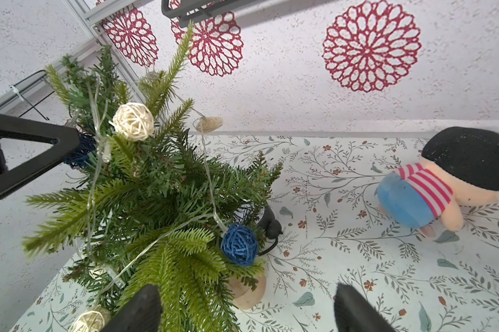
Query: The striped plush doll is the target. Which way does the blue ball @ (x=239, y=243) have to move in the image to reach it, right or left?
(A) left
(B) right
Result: (B)
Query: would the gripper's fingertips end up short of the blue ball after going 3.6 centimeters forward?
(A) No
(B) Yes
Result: (B)
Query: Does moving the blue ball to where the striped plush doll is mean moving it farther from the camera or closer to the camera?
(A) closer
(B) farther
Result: (B)
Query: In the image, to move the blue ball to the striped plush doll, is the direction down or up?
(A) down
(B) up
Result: (B)
